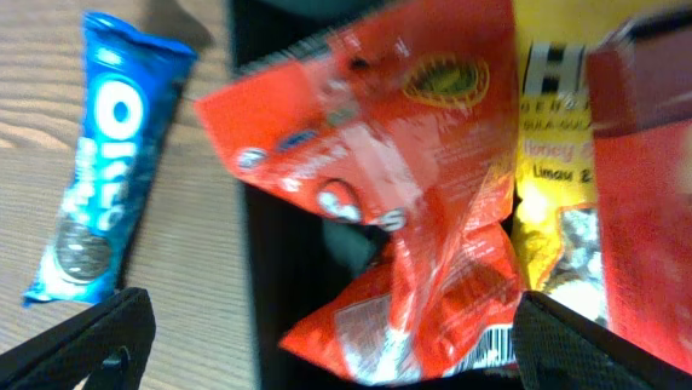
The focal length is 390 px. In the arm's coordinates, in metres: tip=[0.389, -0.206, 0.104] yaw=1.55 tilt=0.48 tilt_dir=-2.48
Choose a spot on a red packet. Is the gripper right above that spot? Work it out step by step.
Red packet: at (368, 130)
Where the gripper would land: (396, 220)
Offset right in the picture ≈ 0.002 m
Offset up in the picture ≈ 0.044 m
Picture right, in the arm's axes = (cos(yaw), sin(yaw)) = (cos(1.55), sin(1.55)) = (0.021, 1.000)
Picture up, in the arm's axes = (-sin(yaw), cos(yaw)) = (-1.000, 0.021)
Move = offset right * picture right + offset up * picture up = 0.002 * (0.021, 1.000) + 0.044 * (-1.000, 0.021) = (-0.044, 0.003) m
Goal = tip + move = (0.389, -0.206) + (-0.044, 0.003) = (0.345, -0.203) m
Length of the move = sqrt((-0.044)^2 + 0.003^2) = 0.044 m
Lined up (within 0.02 m)? 0.044 >= 0.02, so no
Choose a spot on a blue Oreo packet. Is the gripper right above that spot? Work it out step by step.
Blue Oreo packet: at (137, 62)
Where the gripper would land: (396, 220)
Offset right in the picture ≈ -0.130 m
Offset up in the picture ≈ 0.079 m
Picture right, in the arm's axes = (cos(yaw), sin(yaw)) = (cos(1.55), sin(1.55)) = (0.021, 1.000)
Picture up, in the arm's axes = (-sin(yaw), cos(yaw)) = (-1.000, 0.021)
Move = offset right * picture right + offset up * picture up = -0.130 * (0.021, 1.000) + 0.079 * (-1.000, 0.021) = (-0.082, -0.128) m
Goal = tip + move = (0.389, -0.206) + (-0.082, -0.128) = (0.307, -0.334) m
Length of the move = sqrt((-0.082)^2 + (-0.128)^2) = 0.152 m
Lined up (within 0.02 m)? 0.152 >= 0.02, so no
